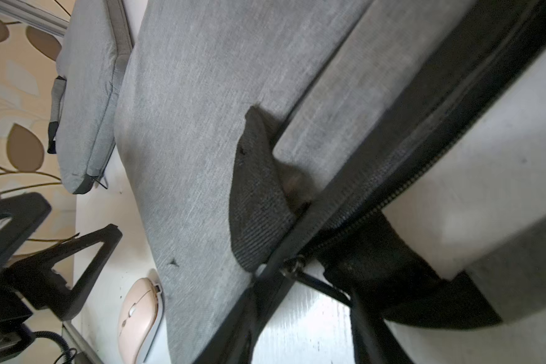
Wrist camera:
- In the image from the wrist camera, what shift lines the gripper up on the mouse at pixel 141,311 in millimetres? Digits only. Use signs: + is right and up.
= [-176, -140]
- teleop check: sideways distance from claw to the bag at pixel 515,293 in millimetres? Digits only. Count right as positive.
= +75
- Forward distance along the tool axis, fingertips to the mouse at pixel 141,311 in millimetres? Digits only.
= 88
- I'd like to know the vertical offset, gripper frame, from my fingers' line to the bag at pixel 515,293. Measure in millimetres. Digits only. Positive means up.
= +25
